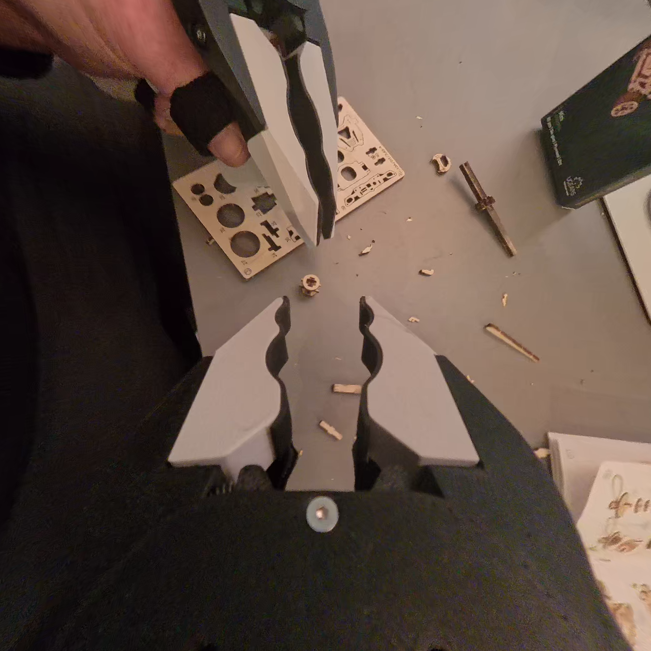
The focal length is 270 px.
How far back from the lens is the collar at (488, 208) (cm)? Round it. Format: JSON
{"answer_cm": 24}
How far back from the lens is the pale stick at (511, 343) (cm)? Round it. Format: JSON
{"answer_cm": 23}
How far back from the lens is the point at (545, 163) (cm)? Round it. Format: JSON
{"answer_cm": 27}
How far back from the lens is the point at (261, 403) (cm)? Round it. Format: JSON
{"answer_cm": 8}
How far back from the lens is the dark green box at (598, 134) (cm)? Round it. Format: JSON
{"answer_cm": 23}
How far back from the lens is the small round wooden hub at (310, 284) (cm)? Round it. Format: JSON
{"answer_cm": 20}
